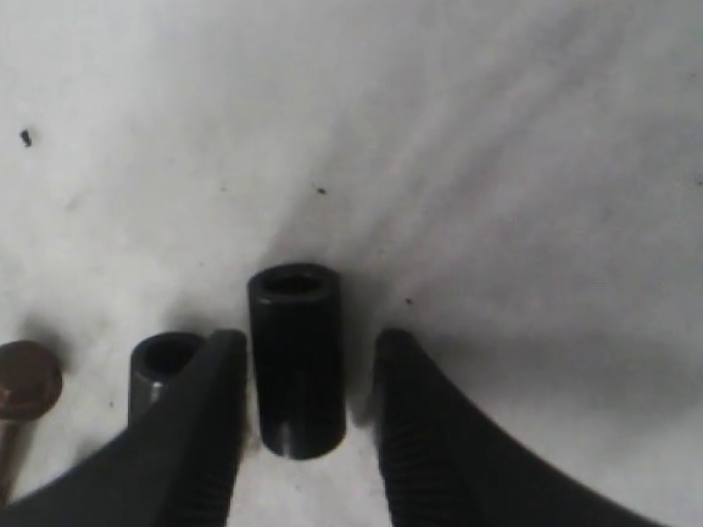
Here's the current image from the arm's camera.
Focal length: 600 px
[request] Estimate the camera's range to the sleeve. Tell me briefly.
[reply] I'd say 11.3cm.
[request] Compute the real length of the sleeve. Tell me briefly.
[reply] Around 3.8cm long.
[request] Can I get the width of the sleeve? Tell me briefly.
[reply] Just about 1.8cm.
